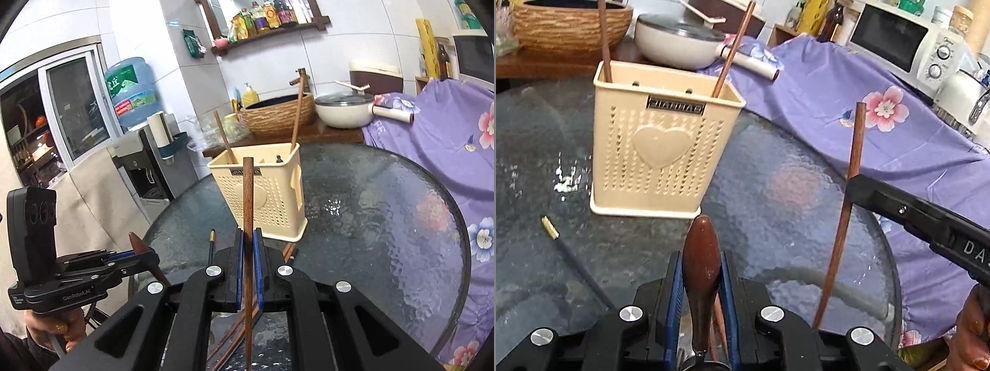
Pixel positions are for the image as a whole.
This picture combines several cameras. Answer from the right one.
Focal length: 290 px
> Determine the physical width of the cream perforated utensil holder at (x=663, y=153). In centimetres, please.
The cream perforated utensil holder at (x=663, y=153): about 13.1 cm.
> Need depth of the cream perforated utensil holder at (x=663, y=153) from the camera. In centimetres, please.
The depth is 28.8 cm.
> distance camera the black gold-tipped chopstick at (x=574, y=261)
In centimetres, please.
The depth is 26.6 cm.
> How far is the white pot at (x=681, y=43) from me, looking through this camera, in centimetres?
I'd estimate 75.0 cm.
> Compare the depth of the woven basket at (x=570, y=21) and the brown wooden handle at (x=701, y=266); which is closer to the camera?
The brown wooden handle is nearer the lens.
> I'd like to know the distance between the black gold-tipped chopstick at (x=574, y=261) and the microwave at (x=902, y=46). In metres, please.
Somewhere around 1.113 m.
